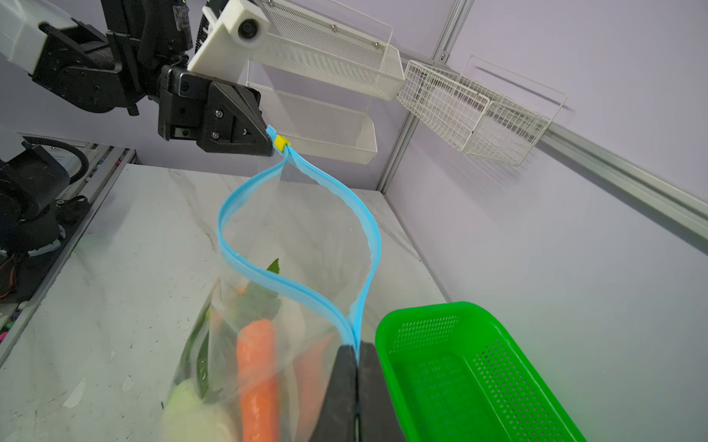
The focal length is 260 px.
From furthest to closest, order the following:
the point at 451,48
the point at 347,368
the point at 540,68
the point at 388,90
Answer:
the point at 451,48, the point at 388,90, the point at 540,68, the point at 347,368

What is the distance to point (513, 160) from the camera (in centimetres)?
50.2

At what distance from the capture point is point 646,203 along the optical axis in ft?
1.136

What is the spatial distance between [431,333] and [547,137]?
0.378 meters

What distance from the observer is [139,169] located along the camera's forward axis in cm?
60.3

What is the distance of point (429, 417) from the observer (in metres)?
0.414

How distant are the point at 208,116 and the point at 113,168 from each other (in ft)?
1.707

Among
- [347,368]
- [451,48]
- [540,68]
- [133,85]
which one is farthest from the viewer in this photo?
[451,48]

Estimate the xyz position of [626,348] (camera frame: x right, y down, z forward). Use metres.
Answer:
(0.377, 0.164, 0.360)

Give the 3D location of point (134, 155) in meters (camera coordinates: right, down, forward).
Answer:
(-0.561, -0.157, 0.649)

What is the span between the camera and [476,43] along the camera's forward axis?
60.6cm

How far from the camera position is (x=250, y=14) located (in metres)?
0.224

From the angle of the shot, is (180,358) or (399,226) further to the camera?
(399,226)

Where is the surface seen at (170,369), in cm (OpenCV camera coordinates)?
(-24.7, 18.7, 35.3)

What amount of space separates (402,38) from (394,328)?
25.76 inches

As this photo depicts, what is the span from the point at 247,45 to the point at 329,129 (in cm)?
48.4

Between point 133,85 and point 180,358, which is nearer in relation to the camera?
point 133,85

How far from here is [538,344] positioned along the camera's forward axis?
460 mm

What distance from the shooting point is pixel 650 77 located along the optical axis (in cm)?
33.9

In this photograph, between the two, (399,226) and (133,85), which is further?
(399,226)

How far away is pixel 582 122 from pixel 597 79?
0.197ft

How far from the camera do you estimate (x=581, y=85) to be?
0.410 meters

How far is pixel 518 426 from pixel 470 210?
38.0 cm
